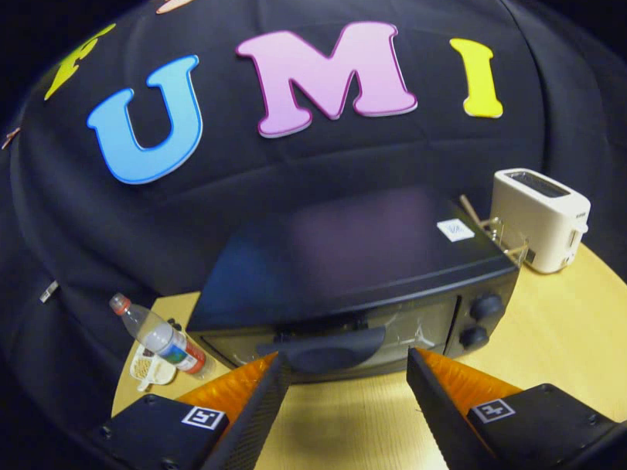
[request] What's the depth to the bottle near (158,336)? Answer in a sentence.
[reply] The camera is separated from the bottle near (158,336) by 27.4 cm.
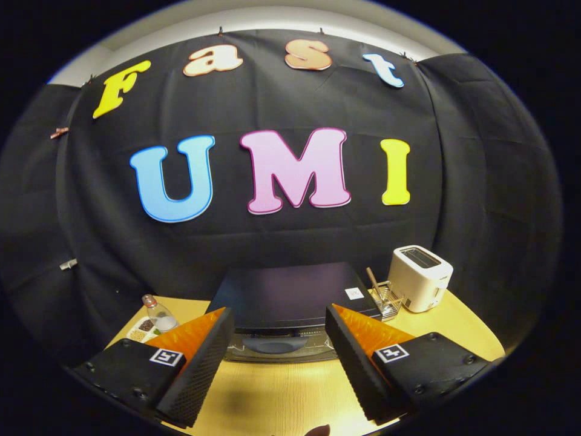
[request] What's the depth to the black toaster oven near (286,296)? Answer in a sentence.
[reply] The camera is separated from the black toaster oven near (286,296) by 36.3 cm.
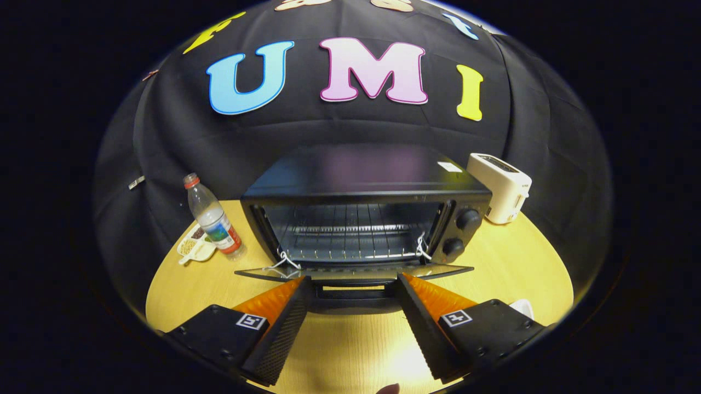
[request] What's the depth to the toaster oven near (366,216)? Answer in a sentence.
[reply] The camera is separated from the toaster oven near (366,216) by 36.2 cm.
